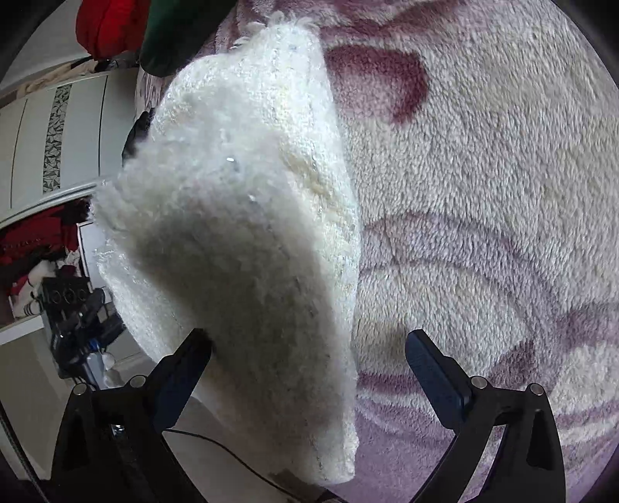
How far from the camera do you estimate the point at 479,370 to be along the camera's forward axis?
0.089 meters

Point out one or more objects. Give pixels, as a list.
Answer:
- white wardrobe (50, 135)

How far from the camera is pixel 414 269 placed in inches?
4.30

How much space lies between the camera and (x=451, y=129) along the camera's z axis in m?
0.076

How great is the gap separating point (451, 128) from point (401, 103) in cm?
2.7

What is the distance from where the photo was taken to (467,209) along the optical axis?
8.3 cm

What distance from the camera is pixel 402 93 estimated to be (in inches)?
3.34

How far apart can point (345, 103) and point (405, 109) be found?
0.114 feet

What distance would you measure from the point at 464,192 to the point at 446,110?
0.121 feet

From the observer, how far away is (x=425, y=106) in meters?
0.080

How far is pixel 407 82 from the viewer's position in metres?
0.081

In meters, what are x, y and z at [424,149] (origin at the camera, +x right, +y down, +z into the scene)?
(0.053, -0.050, 0.089)

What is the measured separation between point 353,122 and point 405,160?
0.035 metres

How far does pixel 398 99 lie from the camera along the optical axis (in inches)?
3.45

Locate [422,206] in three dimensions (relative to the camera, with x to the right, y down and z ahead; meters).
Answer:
(0.054, -0.026, 0.098)
